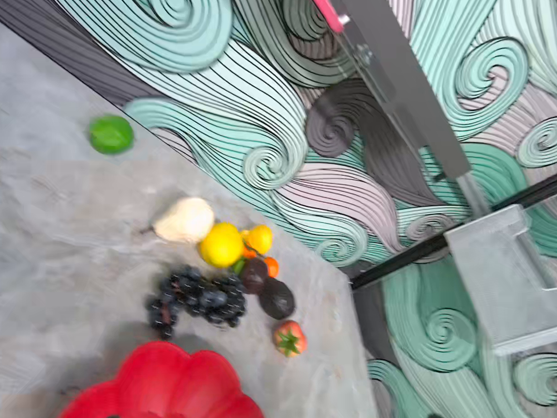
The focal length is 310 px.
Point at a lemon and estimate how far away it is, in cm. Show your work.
Location: (222, 243)
Edge pixels: (209, 263), (236, 229)
Size in the image = √((236 - 209)² + (263 - 229)²) = 43 px
Physical size ≈ 7.0 cm
Distance from the camera = focal length · physical size / size in the image = 310 · 7.0 / 43 = 50.5 cm
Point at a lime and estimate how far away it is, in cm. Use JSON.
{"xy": [110, 127], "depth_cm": 44.3}
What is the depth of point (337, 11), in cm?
31.7
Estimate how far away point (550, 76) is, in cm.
54.0
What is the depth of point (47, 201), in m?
0.370
